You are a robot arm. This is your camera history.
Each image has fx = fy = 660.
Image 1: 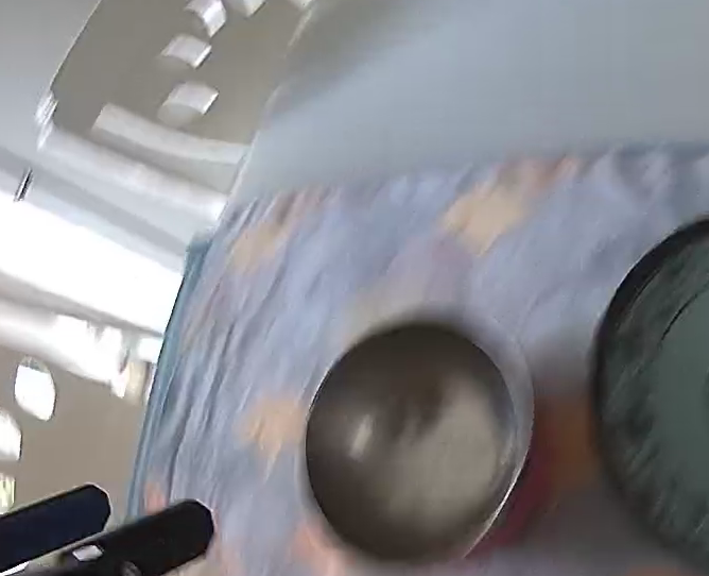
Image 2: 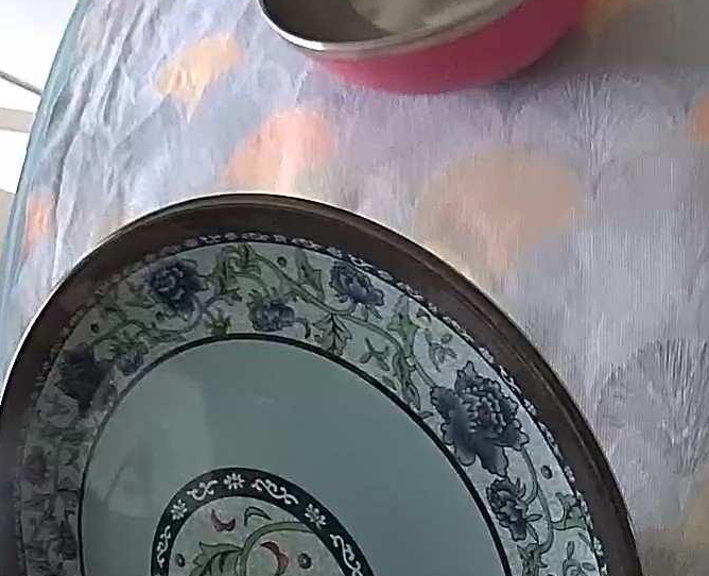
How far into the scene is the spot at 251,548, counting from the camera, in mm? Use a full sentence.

The range from the camera to the spot at 251,548 is 149 mm.

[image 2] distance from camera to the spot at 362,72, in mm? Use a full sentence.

From the lens, the spot at 362,72 is about 201 mm away.

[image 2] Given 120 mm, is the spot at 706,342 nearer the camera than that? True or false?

False.

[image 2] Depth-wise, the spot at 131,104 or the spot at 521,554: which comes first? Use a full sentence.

Comparing the spot at 131,104 and the spot at 521,554, the smaller distance from the camera belongs to the spot at 521,554.

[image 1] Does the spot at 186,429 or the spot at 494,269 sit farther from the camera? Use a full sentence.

Of the two, the spot at 186,429 and the spot at 494,269, the farther is the spot at 186,429.

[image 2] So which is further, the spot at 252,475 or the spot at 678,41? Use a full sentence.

Seen from the camera, of the spot at 252,475 and the spot at 678,41 the further one is the spot at 678,41.

